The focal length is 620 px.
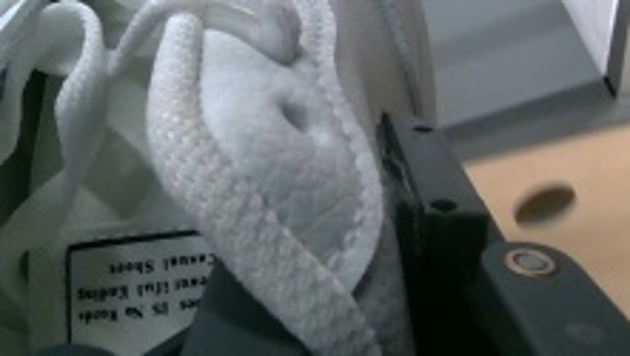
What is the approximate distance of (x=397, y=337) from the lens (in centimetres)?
7.3

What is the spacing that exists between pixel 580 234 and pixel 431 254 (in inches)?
15.28

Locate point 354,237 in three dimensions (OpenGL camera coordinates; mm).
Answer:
(5, -7, -74)

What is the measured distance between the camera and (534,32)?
1732 mm

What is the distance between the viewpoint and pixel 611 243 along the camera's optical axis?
0.405m

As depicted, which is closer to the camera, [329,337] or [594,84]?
[329,337]

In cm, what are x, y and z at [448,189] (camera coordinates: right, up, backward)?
(1.8, -0.1, -8.3)

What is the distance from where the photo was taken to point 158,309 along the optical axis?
0.320ft

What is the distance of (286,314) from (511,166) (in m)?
0.507

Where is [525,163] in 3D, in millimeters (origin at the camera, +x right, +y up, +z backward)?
(180, 13, -533)

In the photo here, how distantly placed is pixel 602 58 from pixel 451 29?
43.3 cm

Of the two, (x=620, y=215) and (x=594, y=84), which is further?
(x=594, y=84)

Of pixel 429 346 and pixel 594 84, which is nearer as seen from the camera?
pixel 429 346

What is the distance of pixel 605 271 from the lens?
38.9 centimetres

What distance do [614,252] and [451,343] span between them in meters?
0.362

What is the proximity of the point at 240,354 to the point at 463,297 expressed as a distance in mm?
31

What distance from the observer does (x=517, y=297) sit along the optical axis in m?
0.068

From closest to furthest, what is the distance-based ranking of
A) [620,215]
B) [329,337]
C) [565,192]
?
[329,337] < [620,215] < [565,192]

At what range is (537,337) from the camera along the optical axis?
62 millimetres

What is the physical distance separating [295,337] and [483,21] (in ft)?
6.061

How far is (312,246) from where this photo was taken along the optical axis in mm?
73

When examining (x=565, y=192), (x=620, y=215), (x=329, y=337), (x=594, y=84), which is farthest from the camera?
(x=594, y=84)

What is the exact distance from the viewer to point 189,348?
63mm
